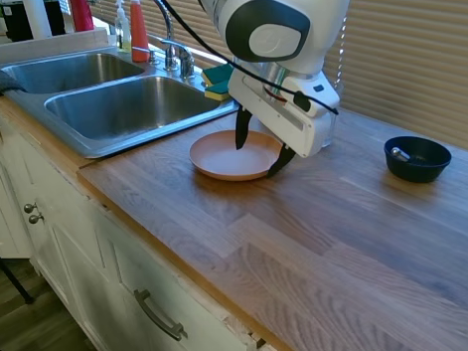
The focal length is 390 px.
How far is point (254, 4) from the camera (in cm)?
45.3
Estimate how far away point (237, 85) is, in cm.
66.4
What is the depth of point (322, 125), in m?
0.578
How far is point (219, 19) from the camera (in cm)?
48.9
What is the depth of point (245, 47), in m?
0.479
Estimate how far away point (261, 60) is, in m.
0.497
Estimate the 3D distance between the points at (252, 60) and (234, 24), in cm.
5.3
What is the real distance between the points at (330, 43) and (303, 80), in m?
0.061
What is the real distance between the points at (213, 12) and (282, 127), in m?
0.206
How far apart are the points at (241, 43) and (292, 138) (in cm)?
19.1
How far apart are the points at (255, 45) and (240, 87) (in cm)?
18.4
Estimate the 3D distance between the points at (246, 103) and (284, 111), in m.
0.081
